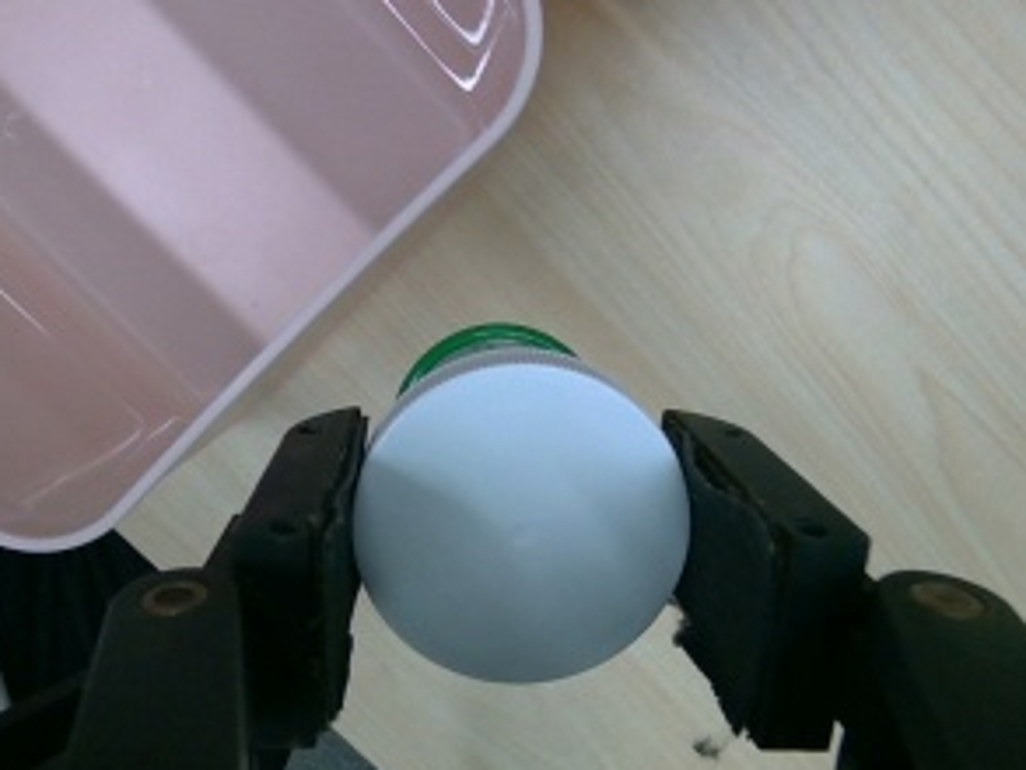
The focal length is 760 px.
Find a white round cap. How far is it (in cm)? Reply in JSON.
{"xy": [516, 516], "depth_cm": 8.6}
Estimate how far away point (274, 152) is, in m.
0.26
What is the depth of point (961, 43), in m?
0.25
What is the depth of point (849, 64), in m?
0.26
